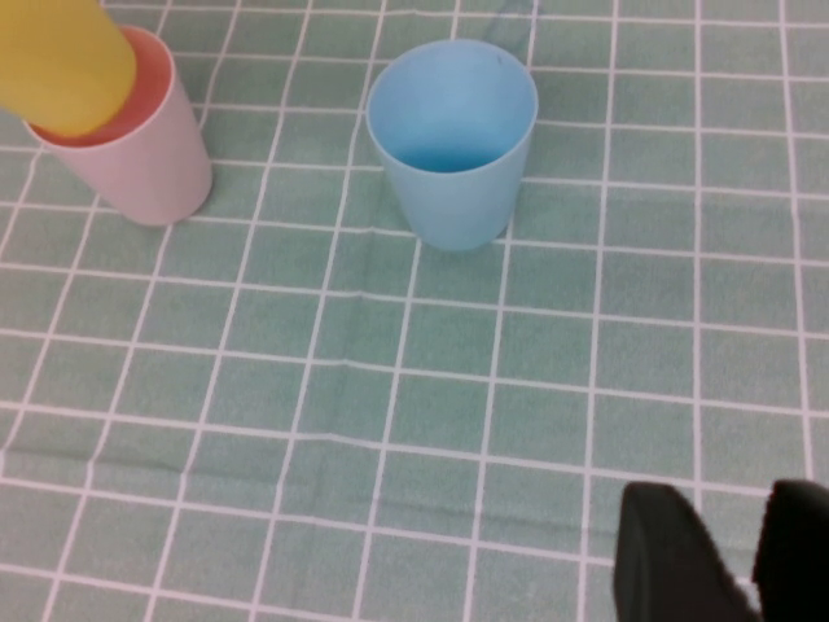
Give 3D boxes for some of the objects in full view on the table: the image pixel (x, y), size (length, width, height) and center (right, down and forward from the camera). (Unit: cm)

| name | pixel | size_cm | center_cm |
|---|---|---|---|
| pink plastic cup | [152, 163] | [7.4, 4.5, 8.8] | [-13.9, -8.3, 41.6] |
| light blue plastic cup | [451, 123] | [7.6, 7.5, 8.7] | [2.1, -7.6, 39.8] |

